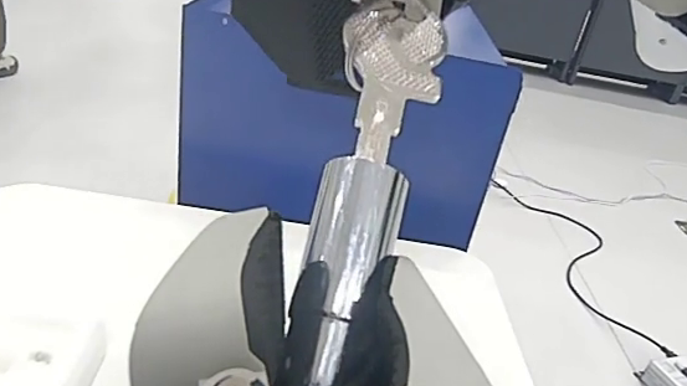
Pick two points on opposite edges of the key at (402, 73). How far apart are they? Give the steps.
Physical size ≈ 2.1 cm
Edge pixels: (347, 73), (435, 73)
Size in pixels = 435 - 347 = 88 px
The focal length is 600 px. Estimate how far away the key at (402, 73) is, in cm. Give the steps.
Distance from the camera = focal length * physical size / size in pixels = 600 * 2.1 / 88 = 14.3 cm
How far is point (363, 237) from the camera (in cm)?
12.3
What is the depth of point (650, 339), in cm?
165.8
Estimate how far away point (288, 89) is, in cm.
71.3
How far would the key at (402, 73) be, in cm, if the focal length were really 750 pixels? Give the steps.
Distance from the camera = focal length * physical size / size in pixels = 750 * 2.1 / 88 = 17.9 cm
